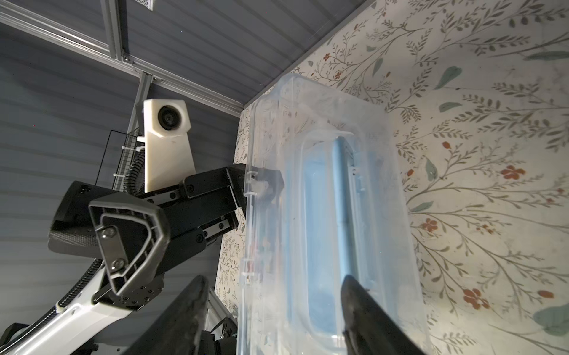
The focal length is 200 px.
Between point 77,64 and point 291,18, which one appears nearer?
point 291,18

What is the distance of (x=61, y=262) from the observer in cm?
58.1

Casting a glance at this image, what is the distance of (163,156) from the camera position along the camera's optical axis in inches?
7.55

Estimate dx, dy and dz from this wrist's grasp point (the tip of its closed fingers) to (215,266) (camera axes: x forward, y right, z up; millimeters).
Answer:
(725, -239, -308)

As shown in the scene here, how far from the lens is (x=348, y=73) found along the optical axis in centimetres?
41.0

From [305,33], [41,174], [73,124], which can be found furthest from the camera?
[73,124]

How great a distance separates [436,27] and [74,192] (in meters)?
0.487

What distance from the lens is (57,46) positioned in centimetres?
61.8

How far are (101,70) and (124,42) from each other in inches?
5.04

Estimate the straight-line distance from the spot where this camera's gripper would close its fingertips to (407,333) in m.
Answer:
0.204

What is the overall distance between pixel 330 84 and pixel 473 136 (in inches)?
11.16

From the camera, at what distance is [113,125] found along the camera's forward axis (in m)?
0.678

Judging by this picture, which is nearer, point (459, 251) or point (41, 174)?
point (459, 251)

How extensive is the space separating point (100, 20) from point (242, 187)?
73.0 cm

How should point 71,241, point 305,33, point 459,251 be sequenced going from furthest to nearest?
1. point 305,33
2. point 459,251
3. point 71,241

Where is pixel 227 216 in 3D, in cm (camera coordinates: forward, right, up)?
(21.9, -5.2, -4.4)

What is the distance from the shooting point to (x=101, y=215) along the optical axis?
5.46 inches

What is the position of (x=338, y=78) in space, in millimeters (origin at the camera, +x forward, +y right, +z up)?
(430, 138, 191)

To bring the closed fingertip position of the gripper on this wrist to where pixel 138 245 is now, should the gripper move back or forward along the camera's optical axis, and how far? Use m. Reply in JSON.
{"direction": "forward", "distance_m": 0.049}

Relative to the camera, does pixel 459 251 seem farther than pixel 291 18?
No

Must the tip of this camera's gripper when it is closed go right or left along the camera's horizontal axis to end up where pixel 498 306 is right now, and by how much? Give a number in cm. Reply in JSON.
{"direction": "right", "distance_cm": 21.8}

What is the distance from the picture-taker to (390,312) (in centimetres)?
16.4

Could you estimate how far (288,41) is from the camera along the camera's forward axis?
0.562m

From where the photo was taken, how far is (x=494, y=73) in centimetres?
22.6

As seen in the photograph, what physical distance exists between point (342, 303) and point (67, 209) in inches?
9.64

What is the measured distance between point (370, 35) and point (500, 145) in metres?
0.283

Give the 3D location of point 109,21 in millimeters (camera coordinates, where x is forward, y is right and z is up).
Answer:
(545, -451, 390)
